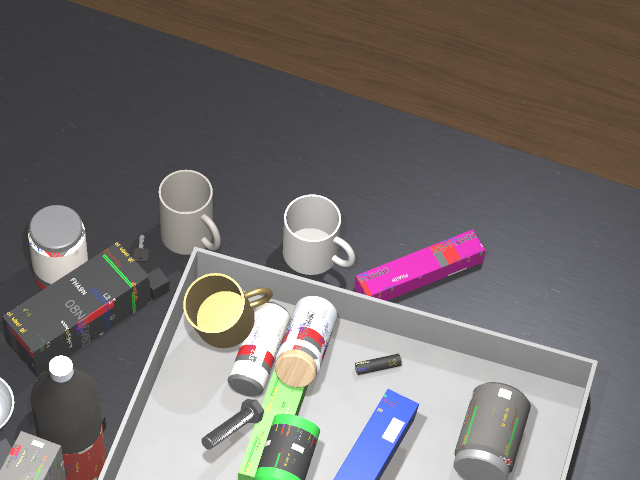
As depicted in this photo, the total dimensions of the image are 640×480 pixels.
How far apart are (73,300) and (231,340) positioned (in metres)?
0.23

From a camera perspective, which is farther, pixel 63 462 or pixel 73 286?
pixel 73 286

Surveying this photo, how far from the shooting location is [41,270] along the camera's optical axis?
298.8 centimetres

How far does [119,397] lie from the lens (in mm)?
2949

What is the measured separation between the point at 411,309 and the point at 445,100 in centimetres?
113.8

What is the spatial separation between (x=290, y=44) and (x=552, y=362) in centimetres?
132.7

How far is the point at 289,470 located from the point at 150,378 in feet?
0.88

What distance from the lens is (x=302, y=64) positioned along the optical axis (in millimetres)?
4065

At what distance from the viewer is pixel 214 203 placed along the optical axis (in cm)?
313.7

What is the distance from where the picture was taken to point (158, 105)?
127.33 inches

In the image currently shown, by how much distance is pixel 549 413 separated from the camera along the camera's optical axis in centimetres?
295.7

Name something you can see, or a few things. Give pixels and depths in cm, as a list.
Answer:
- key (141, 252): 308.1 cm
- battery (378, 364): 297.1 cm

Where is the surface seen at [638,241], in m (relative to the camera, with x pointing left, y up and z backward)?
(-0.479, -0.002, -3.128)

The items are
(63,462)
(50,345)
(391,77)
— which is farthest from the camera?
(391,77)

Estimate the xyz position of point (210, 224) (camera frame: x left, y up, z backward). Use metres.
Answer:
(0.158, 0.022, -3.006)

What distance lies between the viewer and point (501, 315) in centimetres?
304.8

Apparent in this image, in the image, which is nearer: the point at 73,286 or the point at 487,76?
the point at 73,286

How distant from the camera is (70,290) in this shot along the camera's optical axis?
2959 millimetres
